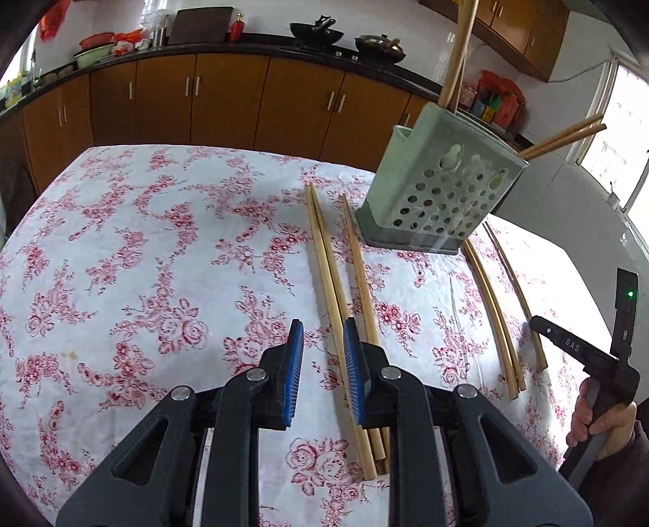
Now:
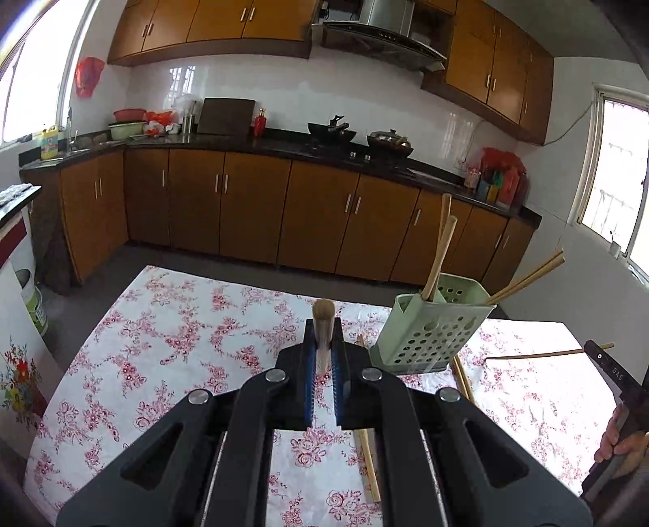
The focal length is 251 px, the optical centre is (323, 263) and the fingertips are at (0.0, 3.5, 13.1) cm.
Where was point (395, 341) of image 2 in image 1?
[395, 185]
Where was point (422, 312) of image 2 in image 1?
[439, 128]
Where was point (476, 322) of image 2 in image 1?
[504, 180]
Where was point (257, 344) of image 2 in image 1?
[195, 199]
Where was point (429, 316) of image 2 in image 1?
[449, 140]
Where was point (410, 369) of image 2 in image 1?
[414, 241]
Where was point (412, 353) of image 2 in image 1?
[419, 211]
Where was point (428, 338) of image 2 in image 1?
[444, 187]
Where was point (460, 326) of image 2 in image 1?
[485, 178]
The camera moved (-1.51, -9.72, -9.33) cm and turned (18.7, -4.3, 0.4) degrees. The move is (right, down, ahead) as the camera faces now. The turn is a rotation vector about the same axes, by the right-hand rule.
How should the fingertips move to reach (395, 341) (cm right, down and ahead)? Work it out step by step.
Same point in image 1: (395, 185)
Lens distortion: too large to triangulate
Depth by eye ~ 29.0 cm
Right of the camera ~ 8.8 cm
Down from the camera ~ 9.6 cm
From the fingertips = (right, down, depth) - fingertips = (8.8, 9.6, 29.0) - (0.0, 3.5, 13.1) = (8.8, 6.1, 15.9) cm
Between the fingers? no
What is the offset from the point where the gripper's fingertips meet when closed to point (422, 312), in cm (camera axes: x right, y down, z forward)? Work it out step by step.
Same point in image 1: (439, 128)
Lens distortion: too large to triangulate
Depth by eye ~ 25.2 cm
Right of the camera ~ 10.6 cm
Down from the camera ~ 5.3 cm
From the fingertips = (right, down, depth) - fingertips = (10.6, 5.3, 25.2) - (0.0, 3.5, 13.1) = (10.6, 1.8, 12.1) cm
Between the fingers? no
